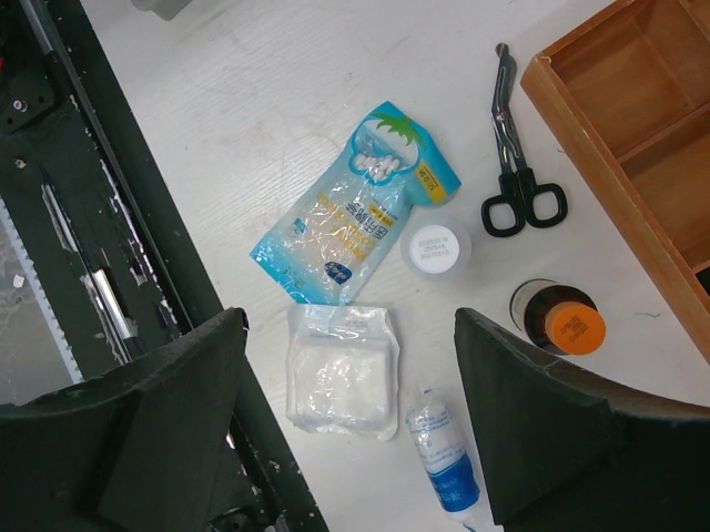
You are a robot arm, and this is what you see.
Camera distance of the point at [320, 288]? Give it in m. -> 0.362m
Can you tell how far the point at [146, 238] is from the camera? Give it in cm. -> 40.3cm
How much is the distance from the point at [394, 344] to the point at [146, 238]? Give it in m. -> 0.249m
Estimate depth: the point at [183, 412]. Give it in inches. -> 3.7in
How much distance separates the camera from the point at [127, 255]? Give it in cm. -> 39.8cm
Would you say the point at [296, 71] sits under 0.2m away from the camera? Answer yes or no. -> no
